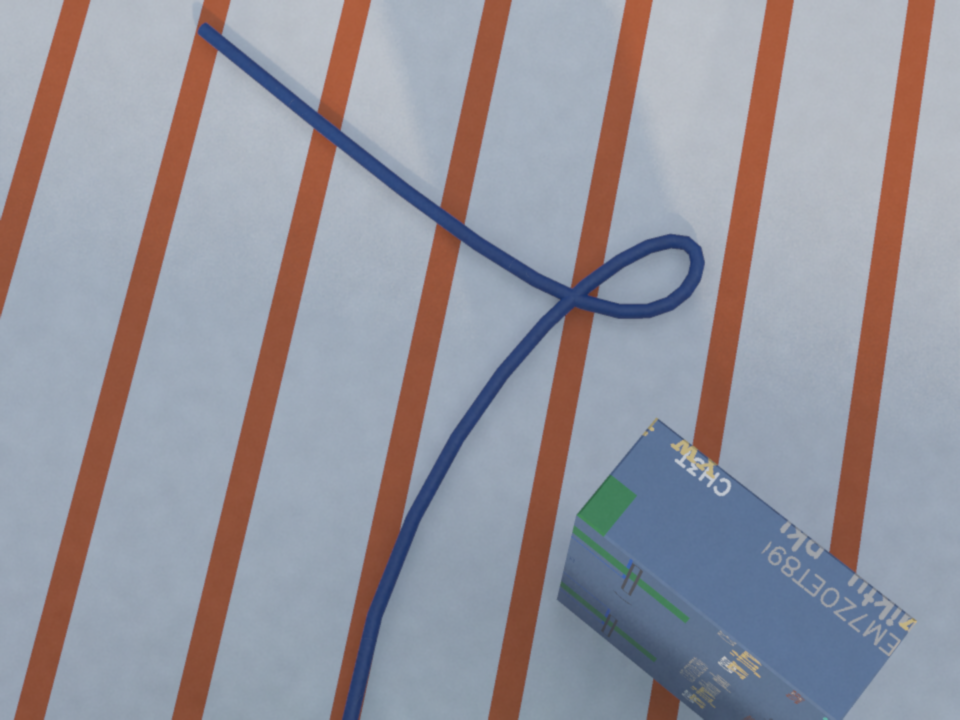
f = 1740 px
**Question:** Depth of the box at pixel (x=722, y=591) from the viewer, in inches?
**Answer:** 19.9 inches.

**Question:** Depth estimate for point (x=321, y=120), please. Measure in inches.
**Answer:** 28.9 inches.

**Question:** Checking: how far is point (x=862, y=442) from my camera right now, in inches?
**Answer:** 27.6 inches.

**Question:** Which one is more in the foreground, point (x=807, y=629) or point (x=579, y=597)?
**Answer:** Point (x=807, y=629).

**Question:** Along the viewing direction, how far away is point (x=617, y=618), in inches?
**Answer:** 24.3 inches.

